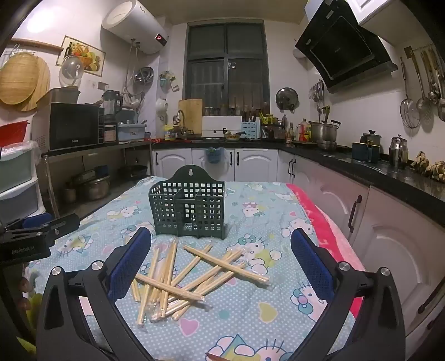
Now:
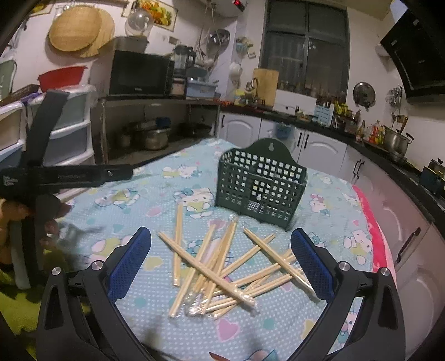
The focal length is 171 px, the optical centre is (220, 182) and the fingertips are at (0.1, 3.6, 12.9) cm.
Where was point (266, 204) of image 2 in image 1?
[198, 222]
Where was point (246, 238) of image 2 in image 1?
[187, 253]
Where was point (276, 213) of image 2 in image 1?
[208, 227]
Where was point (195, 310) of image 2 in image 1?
[157, 316]
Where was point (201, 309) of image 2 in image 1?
[161, 314]
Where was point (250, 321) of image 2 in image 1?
[206, 315]
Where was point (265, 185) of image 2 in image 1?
[194, 206]
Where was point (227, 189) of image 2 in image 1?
[162, 217]
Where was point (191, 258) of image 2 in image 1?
[144, 277]
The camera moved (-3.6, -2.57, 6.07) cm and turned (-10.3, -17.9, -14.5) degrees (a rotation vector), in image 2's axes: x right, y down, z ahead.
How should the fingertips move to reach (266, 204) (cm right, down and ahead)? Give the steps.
Same point in image 1: (198, 222)
Lens distortion: too large to triangulate
Estimated depth ≈ 33.2 cm
Right of the camera ≈ 9.1 cm
Down from the camera ≈ 4.5 cm
From the fingertips = (right, down, depth) - fingertips = (9.1, 4.5, 33.2) - (0.1, 3.6, 12.9) = (9.0, 0.9, 20.3) cm
Between the fingers? no
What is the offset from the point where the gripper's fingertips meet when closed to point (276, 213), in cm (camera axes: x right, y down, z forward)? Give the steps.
Same point in image 1: (208, 227)
Lens distortion: too large to triangulate
Estimated depth ≈ 33.3 cm
Right of the camera ≈ 11.3 cm
Down from the camera ≈ 6.4 cm
From the fingertips = (right, down, depth) - fingertips = (11.3, 6.4, 33.3) - (0.1, 3.6, 12.9) = (11.2, 2.8, 20.4) cm
Between the fingers? no
